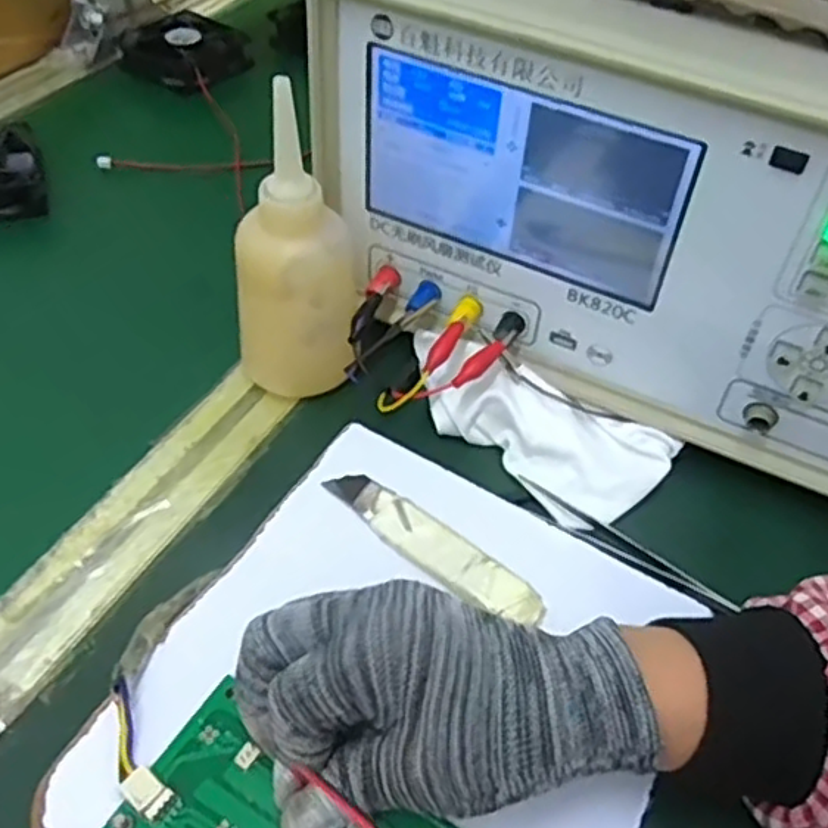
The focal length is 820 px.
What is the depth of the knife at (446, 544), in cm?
36.7
